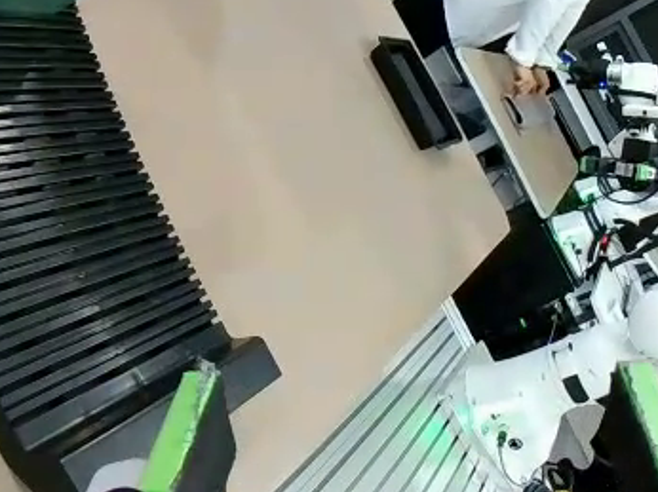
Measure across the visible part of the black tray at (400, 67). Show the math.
Physical size ≈ 18.6 cm
Edges: (386, 39), (443, 146)
Size in the image = √((443 − 386)² + (146 − 39)²) = 121 px
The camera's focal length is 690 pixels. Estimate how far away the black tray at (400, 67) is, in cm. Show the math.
Distance = focal length × physical size / size in the image = 690 × 18.6 / 121 = 106.1 cm
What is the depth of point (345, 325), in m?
0.605
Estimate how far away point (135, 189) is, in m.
0.415
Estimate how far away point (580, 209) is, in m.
2.259
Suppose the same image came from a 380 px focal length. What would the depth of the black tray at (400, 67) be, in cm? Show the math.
Distance = focal length × physical size / size in the image = 380 × 18.6 / 121 = 58.4 cm
